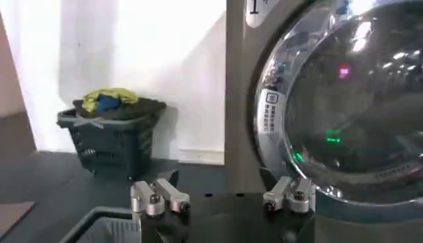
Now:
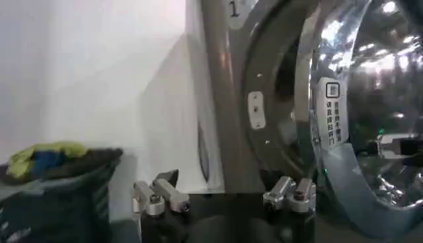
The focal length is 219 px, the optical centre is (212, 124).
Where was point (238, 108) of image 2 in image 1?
[244, 100]
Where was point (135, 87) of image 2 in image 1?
[184, 47]
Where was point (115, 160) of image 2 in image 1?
[159, 111]
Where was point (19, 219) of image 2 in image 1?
[89, 142]
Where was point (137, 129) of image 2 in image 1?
[182, 86]
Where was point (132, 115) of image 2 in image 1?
[179, 73]
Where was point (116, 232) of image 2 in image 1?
[155, 167]
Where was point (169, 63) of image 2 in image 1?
[219, 26]
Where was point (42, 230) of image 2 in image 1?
[103, 153]
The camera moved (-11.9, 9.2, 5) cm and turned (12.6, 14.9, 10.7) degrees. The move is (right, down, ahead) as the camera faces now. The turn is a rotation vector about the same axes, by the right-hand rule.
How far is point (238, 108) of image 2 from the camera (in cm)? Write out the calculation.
Same point in image 1: (244, 100)
Lens distortion: small
Corrected for the turn = (244, 100) rotated by (-12.6, -14.9, -10.7) degrees = (186, 148)
Shift in x = 186 - 238 = -52 px
Pixels from centre = 186 - 212 = -26 px
Depth = (focal length * move right - pixels from centre * move ahead) / shift = (219 * (-11.9) - (-26) * 5) / (-52) = (-2606.1 - (-130)) / (-52) = -2476.1 / (-52) = 47.6 cm
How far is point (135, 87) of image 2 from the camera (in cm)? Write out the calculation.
Same point in image 1: (184, 47)
Lens distortion: small
Corrected for the turn = (184, 47) rotated by (-12.6, -14.9, -10.7) degrees = (116, 106)
Shift in x = 116 - 135 = -19 px
Pixels from centre = 116 - 212 = -96 px
Depth = (focal length * move right - pixels from centre * move ahead) / shift = (219 * (-11.9) - (-96) * 5) / (-19) = (-2606.1 - (-480)) / (-19) = -2126.1 / (-19) = 111.9 cm
